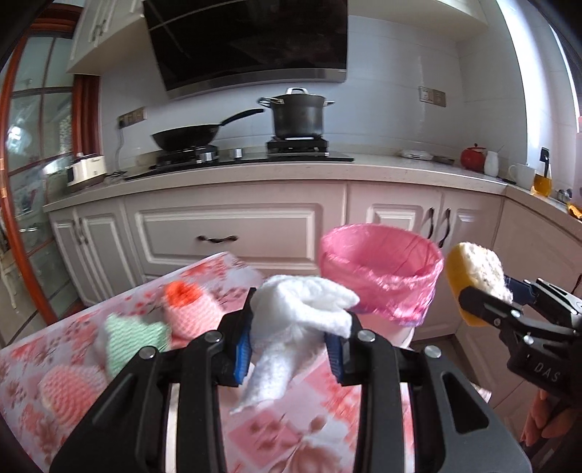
the tissue @ x=291, y=328 depth value	7.7 centimeters
the desk @ x=327, y=418 to the tissue @ x=291, y=328 straight line	20.4 centimeters
larger camera distance the spot at x=451, y=227 or the desk @ x=327, y=418	the spot at x=451, y=227
measured depth of the spot at x=374, y=59	81.3 centimeters
the spot at x=310, y=245 distance to camera	64.7 centimeters
